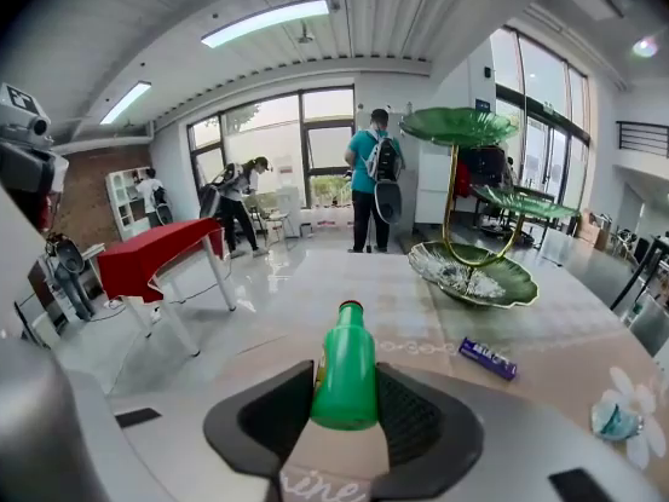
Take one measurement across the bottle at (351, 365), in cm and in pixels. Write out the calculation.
Real size ≈ 3.0 cm
Opposite edges: (322, 367), (376, 364)
Apparent size = √((376 - 322)² + (367 - 364)²) = 54 px
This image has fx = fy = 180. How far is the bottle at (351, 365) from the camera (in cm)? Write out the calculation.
Distance = focal length · real size / apparent size = 180 · 3.0 / 54 = 10.0 cm
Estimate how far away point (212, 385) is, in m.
0.16
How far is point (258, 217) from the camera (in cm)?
285.0
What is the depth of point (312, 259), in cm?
44.6
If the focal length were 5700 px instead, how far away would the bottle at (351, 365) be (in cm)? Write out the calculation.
Distance = focal length · real size / apparent size = 5700 · 3.0 / 54 = 316.7 cm
